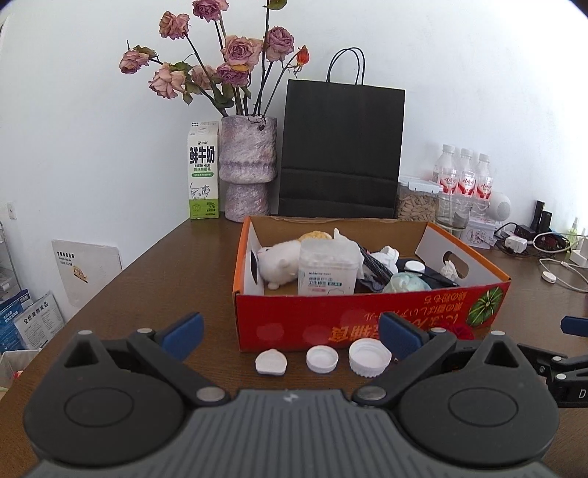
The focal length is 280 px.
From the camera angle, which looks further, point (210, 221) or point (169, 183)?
point (169, 183)

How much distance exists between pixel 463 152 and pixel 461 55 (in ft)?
0.941

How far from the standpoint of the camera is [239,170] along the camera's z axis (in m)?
0.566

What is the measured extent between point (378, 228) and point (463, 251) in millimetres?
155

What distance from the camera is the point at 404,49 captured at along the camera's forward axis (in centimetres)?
52.5

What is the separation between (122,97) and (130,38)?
203 millimetres

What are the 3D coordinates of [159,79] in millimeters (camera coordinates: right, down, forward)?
(-247, -311, 400)

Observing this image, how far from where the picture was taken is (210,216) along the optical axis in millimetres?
644

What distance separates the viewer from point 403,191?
56.6 centimetres

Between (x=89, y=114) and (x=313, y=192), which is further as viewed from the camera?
(x=89, y=114)

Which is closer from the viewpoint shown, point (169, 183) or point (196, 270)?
point (196, 270)

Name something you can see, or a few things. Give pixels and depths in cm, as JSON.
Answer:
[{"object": "red cardboard box", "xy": [367, 324], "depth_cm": 25.1}, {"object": "white plush toy", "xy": [279, 263], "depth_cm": 35.2}, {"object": "black paper bag", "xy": [339, 150], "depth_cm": 54.8}, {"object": "milk carton", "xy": [203, 170], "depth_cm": 60.0}, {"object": "cotton-swab tub", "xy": [326, 268], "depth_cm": 29.0}]

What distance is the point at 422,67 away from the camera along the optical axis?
53.9 cm

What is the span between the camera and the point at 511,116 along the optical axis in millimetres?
544

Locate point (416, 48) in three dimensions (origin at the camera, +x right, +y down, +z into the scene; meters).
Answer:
(0.324, -0.513, 0.519)

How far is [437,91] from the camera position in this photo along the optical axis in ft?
1.832

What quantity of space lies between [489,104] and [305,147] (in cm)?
55.9

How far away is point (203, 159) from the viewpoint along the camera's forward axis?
0.589 m
